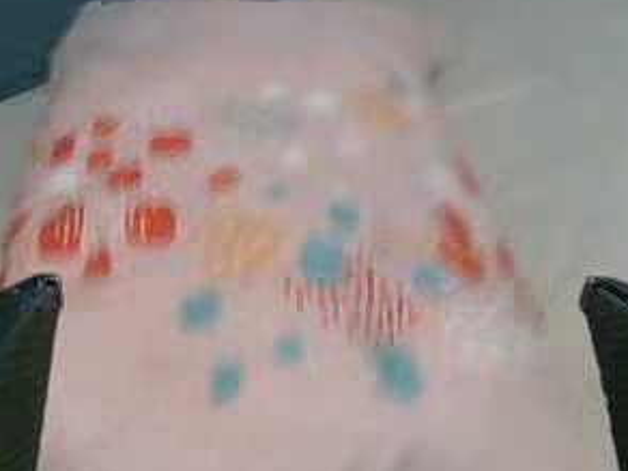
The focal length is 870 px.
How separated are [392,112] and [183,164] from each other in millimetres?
157

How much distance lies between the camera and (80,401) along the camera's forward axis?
0.439 meters

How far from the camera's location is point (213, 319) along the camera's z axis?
460 mm

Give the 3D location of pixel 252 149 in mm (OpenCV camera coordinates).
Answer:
(-39, -55, 557)

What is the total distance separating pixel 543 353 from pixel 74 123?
35.3 cm

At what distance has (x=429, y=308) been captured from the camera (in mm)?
475

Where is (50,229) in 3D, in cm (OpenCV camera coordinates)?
(-16.0, -0.4, 52.5)

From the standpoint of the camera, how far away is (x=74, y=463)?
1.375 ft

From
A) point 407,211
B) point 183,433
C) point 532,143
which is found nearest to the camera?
point 183,433

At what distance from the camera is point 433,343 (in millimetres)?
462

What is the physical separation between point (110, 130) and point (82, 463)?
0.825 feet

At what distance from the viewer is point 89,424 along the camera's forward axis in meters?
0.430

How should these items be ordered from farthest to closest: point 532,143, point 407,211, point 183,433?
1. point 532,143
2. point 407,211
3. point 183,433

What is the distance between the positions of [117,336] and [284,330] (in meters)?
0.090

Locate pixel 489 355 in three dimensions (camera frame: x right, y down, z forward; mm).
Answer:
(89, 61, 463)

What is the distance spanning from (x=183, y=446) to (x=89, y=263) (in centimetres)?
13.0

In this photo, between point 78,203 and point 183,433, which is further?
point 78,203

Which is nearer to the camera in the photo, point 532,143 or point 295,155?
point 295,155

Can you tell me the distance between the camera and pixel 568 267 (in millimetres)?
687

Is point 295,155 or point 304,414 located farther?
point 295,155

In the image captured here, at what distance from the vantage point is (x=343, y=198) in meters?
0.522

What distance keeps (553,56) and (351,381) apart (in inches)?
23.88

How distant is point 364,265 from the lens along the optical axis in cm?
47.9
